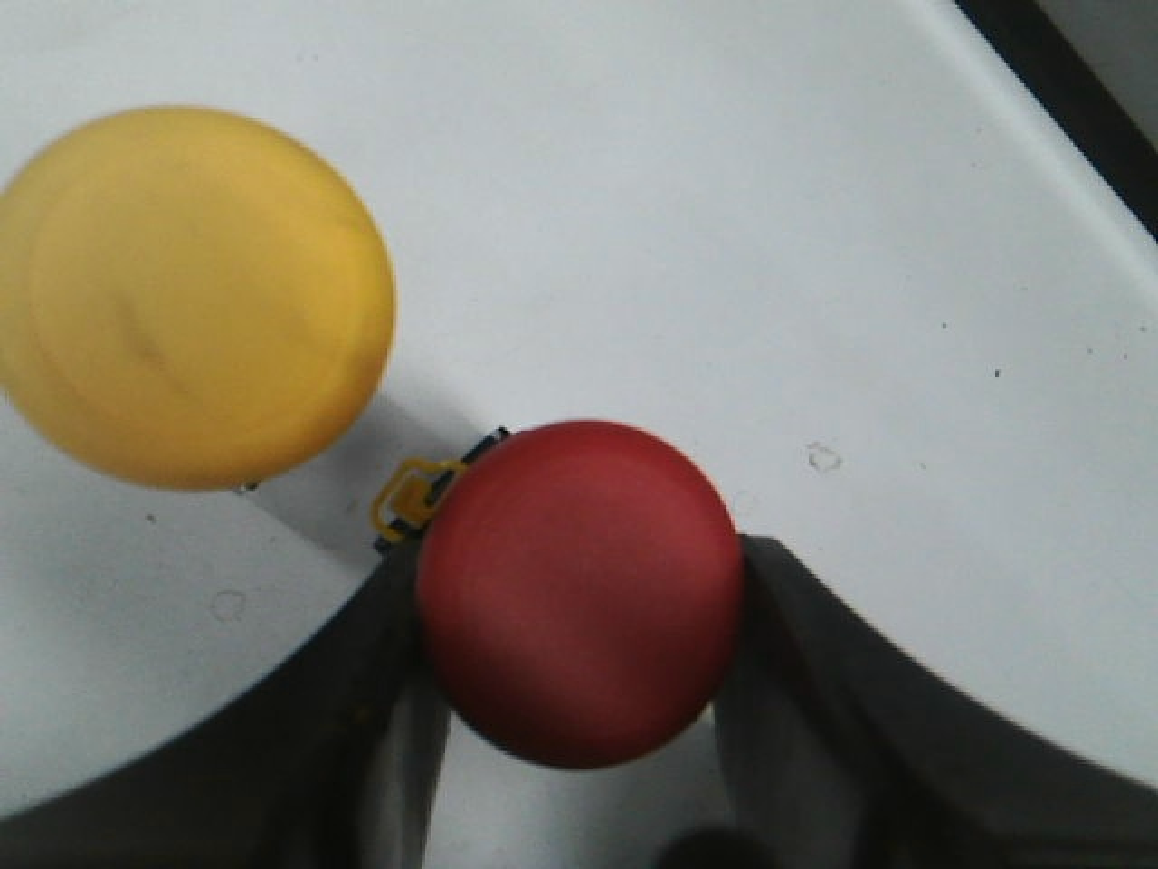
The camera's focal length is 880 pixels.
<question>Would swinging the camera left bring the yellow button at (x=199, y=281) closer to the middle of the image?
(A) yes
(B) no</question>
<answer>A</answer>
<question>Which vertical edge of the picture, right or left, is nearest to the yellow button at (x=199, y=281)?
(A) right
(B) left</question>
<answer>B</answer>
